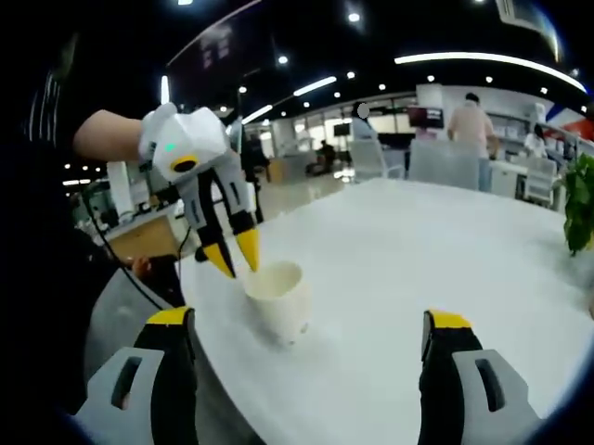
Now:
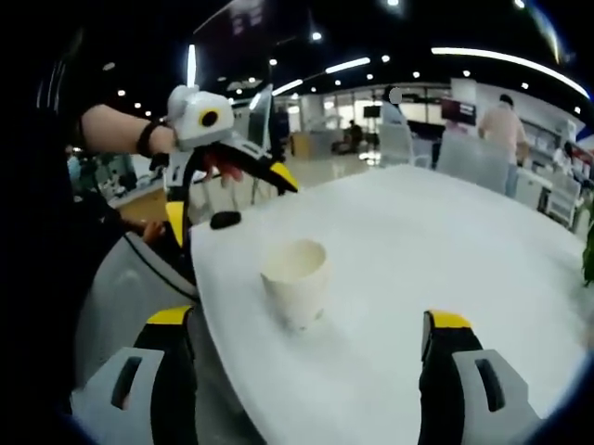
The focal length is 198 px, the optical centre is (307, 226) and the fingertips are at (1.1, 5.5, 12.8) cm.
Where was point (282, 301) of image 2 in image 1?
[269, 318]
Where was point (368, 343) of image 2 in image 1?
[354, 349]
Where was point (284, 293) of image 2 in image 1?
[269, 310]
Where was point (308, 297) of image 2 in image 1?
[293, 313]
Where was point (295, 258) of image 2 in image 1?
[275, 278]
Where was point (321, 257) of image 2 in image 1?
[297, 274]
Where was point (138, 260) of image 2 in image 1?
[134, 293]
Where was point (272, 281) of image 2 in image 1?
[257, 300]
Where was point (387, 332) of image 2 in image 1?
[372, 337]
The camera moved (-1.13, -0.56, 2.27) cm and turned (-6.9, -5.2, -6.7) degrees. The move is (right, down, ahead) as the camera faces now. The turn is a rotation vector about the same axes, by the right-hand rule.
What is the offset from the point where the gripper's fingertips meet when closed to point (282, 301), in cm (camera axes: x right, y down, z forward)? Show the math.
Same point in image 1: (269, 318)
Lens distortion: too large to triangulate
Estimated depth: about 19.3 cm
Right of the camera: about -2.6 cm
Down from the camera: about 7.9 cm
From the fingertips = (right, down, depth) - fingertips = (-2.6, 7.9, 19.3) - (1.1, 5.5, 12.8) = (-3.7, 2.4, 6.5) cm
Would the fingertips close on that exact spot? no
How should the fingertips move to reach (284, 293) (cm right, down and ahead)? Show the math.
Same point in image 1: (269, 310)
Lens distortion: too large to triangulate
Estimated depth: about 18.4 cm
Right of the camera: about -2.2 cm
Down from the camera: about 6.6 cm
From the fingertips = (right, down, depth) - fingertips = (-2.2, 6.6, 18.4) - (1.1, 5.5, 12.8) = (-3.3, 1.1, 5.6) cm
Would the fingertips close on that exact spot? no
